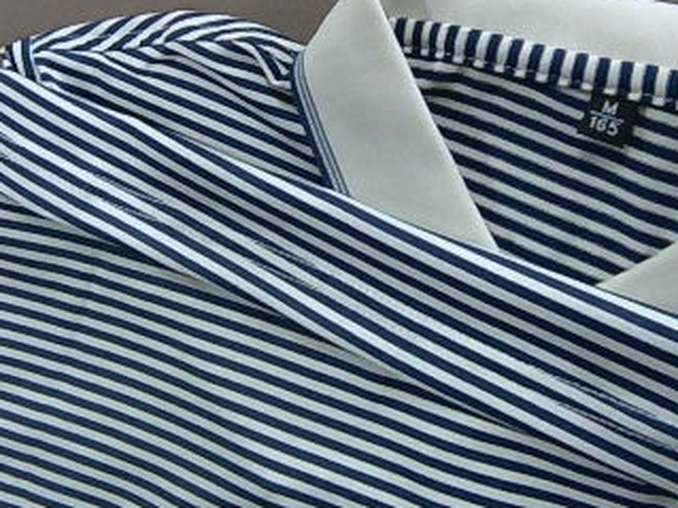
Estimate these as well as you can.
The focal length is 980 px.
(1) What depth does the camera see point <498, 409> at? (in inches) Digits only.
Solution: 11
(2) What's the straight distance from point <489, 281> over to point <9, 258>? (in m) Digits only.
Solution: 0.17
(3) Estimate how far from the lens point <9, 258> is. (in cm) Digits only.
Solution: 35
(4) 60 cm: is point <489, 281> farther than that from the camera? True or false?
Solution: false
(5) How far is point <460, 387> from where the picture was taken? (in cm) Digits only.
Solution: 28
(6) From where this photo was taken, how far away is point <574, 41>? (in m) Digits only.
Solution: 0.28
